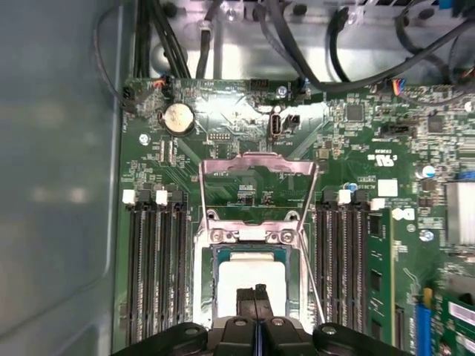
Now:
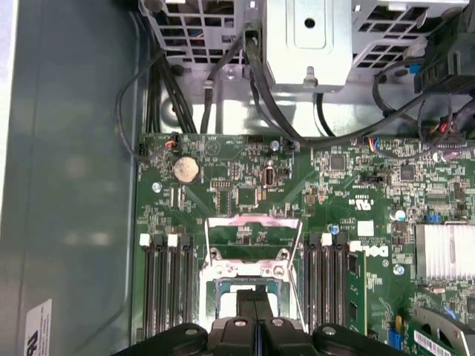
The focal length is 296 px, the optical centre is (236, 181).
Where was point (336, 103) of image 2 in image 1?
[352, 48]
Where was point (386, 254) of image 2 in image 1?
[411, 218]
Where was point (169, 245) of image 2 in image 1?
[158, 203]
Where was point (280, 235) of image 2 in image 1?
[289, 195]
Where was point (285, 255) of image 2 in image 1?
[294, 218]
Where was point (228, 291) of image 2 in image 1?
[228, 258]
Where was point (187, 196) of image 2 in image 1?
[180, 149]
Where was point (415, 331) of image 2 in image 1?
[451, 304]
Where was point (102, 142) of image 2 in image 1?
[73, 67]
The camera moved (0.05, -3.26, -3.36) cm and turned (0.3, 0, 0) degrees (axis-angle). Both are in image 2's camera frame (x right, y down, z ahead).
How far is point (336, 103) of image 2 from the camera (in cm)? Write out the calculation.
Match in image 1: (352, 48)
Lens distortion: small
Corrected for the turn = (352, 48) rotated by (-0.3, 0, 0) degrees = (352, 50)
Shift in y = 50 - 103 = -53 px
Pixels from centre = 50 - 181 = -131 px
Depth = (focal length * move down - pixels from centre * move ahead) / shift = (296 * (-3.26) - (-131) * (-3.36)) / (-53) = (-964.96 - 440.16) / (-53) = -1405.12 / (-53) = 26.5 cm
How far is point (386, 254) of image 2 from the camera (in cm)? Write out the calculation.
Match in image 1: (411, 218)
Lens distortion: small
Corrected for the turn = (411, 218) rotated by (-0.3, 0, 0) degrees = (411, 220)
Shift in y = 220 - 254 = -34 px
Pixels from centre = 220 - 181 = 39 px
Depth = (focal length * move down - pixels from centre * move ahead) / shift = (296 * (-3.26) - 39 * (-3.36)) / (-34) = (-964.96 - (-131.04)) / (-34) = -833.92 / (-34) = 24.5 cm
